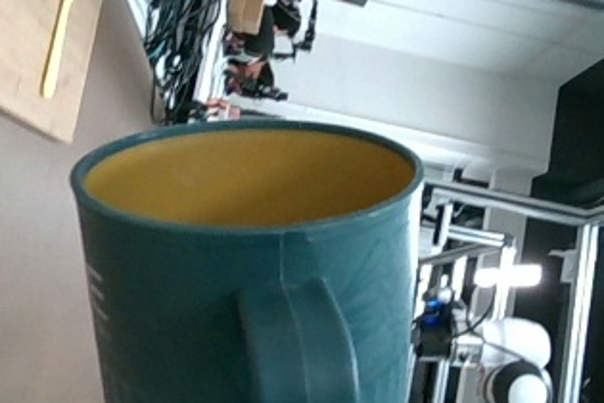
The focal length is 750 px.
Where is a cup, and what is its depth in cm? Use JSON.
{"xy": [254, 246], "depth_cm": 13.6}
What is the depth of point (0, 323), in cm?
83.2
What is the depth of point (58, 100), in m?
0.818
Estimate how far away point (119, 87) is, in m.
1.214
